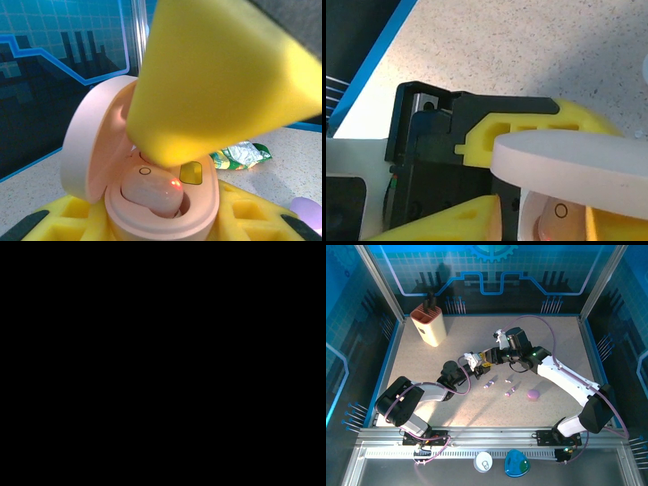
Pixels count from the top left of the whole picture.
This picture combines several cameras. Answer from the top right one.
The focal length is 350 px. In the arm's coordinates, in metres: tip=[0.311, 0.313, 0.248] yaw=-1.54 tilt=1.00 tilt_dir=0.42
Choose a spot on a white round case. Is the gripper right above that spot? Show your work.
White round case: at (618, 178)
Where the gripper would land: (571, 217)
Gap right in the image ≈ 0.027 m
Gap up in the image ≈ 0.004 m
Image right, in the arm's axes = (cos(yaw), sin(yaw)) = (cos(-1.54), sin(-1.54)) = (0.031, -1.000)
Image up, in the arm's axes = (-sin(yaw), cos(yaw)) = (1.000, 0.031)
Move = gap right × image right + gap up × image up = 0.027 × (0.031, -1.000) + 0.004 × (1.000, 0.031) = (0.005, -0.027) m
New position = tip + move = (0.311, 0.313) + (0.005, -0.027) = (0.316, 0.286) m
Distance to move = √(0.005² + (-0.027)²) = 0.027 m
Lined up (within 0.02 m)? 0.027 ≥ 0.02, so no
